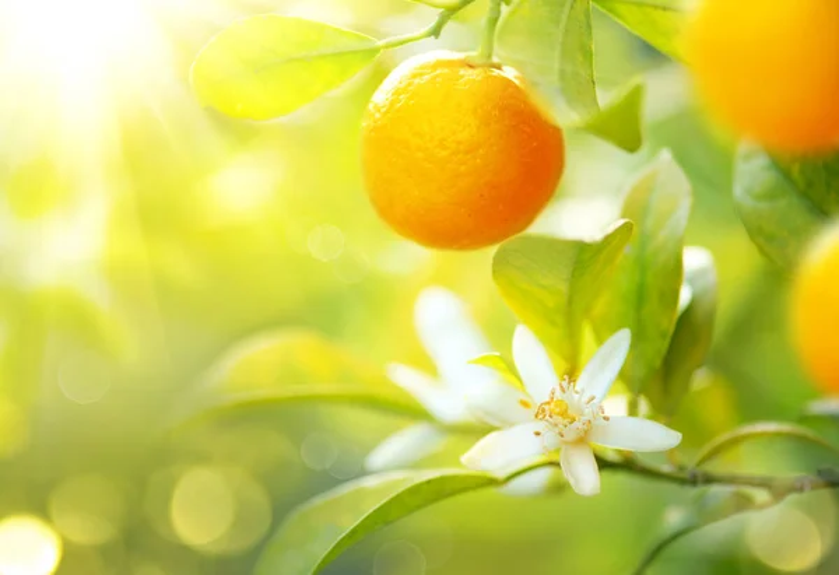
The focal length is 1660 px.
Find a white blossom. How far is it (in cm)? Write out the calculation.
Position in the image: (562, 416)
Edge pixels: (484, 419), (677, 432)
Span in the image = sqrt((677 - 484)^2 + (432 - 419)^2) = 193 px
Actual span: about 4.1 cm
Depth = focal length * actual span / span in the image = 1660 * 4.1 / 193 = 35.3 cm
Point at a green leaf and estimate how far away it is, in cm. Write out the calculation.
Position in the image: (295, 377)
Edge pixels: (209, 377), (427, 413)
Span in the image = sqrt((427 - 209)^2 + (413 - 377)^2) = 221 px
Actual span: about 6.0 cm
Depth = focal length * actual span / span in the image = 1660 * 6.0 / 221 = 45.1 cm
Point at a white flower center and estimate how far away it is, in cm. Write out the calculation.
Position in the image: (569, 412)
Edge pixels: (540, 403), (607, 420)
Span in the image = sqrt((607 - 540)^2 + (420 - 403)^2) = 69 px
Actual span: about 1.5 cm
Depth = focal length * actual span / span in the image = 1660 * 1.5 / 69 = 36.1 cm
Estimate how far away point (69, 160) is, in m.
0.542
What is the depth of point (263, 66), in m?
0.328
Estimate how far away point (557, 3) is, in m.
0.306
